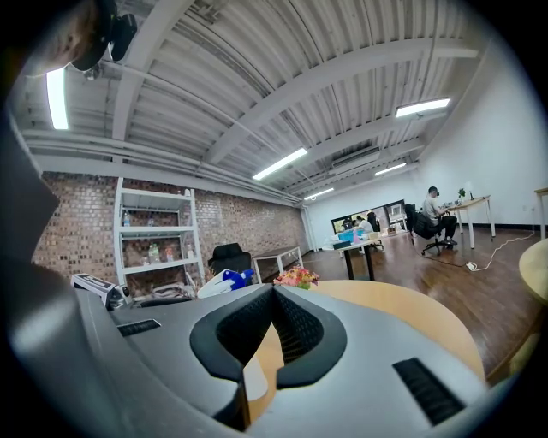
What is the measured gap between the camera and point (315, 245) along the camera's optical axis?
5.67 meters

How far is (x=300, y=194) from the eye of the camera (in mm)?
5646

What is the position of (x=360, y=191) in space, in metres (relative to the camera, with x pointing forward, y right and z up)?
(4.635, 3.488, 1.048)

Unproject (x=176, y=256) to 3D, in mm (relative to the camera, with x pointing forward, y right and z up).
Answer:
(1860, -1681, -675)

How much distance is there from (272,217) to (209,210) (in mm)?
2255

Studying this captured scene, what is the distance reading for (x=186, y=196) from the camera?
174.5 centimetres

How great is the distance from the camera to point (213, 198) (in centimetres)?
291.4

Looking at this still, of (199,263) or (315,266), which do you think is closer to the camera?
(199,263)

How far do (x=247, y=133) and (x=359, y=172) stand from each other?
14.966 ft

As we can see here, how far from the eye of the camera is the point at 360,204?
4.67 m

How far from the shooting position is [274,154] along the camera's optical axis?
292.0 cm

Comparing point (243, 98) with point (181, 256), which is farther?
point (181, 256)

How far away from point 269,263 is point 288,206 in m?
2.80

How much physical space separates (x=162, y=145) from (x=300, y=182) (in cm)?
437.0

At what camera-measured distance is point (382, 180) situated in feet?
13.51

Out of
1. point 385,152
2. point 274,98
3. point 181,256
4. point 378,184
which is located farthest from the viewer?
point 378,184

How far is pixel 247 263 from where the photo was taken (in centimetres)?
159.2

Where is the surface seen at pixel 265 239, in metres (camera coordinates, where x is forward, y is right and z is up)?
(3.883, -0.299, -0.674)

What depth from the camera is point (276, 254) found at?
2.96m

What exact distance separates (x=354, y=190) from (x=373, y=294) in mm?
5358

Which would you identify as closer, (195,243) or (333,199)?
(195,243)

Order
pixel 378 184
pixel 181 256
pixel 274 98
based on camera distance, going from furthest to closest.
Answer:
1. pixel 378 184
2. pixel 181 256
3. pixel 274 98

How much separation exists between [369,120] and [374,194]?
3.12 meters
